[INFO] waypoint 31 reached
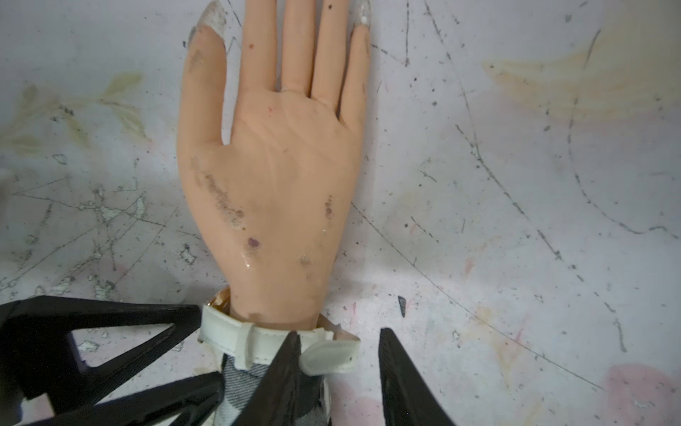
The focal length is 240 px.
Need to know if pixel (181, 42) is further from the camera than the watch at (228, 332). Yep
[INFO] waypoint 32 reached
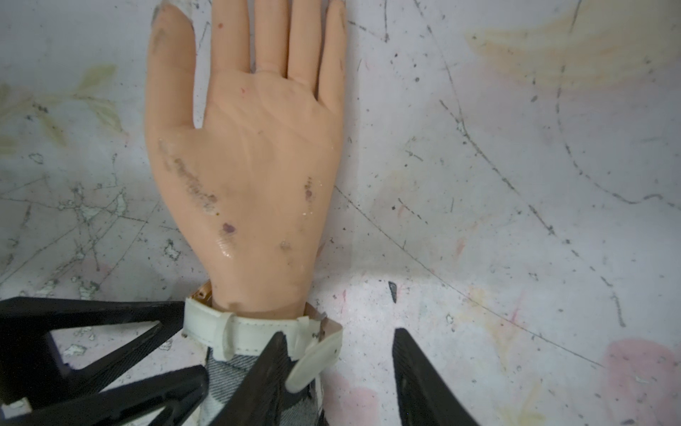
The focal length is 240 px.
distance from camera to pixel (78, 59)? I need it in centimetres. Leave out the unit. 15.1
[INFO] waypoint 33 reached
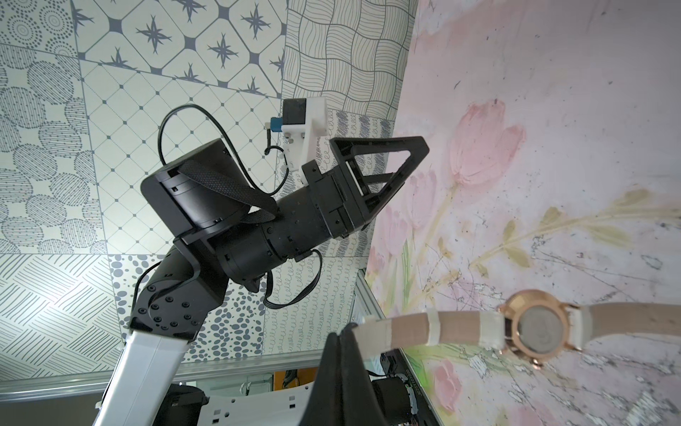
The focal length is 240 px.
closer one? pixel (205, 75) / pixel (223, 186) pixel (223, 186)
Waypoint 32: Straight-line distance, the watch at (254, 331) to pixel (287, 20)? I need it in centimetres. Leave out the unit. 14.0
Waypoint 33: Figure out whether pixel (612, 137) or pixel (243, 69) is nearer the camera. pixel (612, 137)
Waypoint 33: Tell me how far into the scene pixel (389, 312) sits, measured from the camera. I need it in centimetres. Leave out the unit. 52.4
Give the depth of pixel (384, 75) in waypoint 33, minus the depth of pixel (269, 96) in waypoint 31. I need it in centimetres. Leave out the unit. 42.5
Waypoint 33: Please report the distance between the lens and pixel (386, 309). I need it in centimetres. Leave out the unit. 53.8
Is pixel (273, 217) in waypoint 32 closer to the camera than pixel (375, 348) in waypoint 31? Yep
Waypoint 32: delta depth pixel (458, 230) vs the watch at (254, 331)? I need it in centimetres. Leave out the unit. 3.3
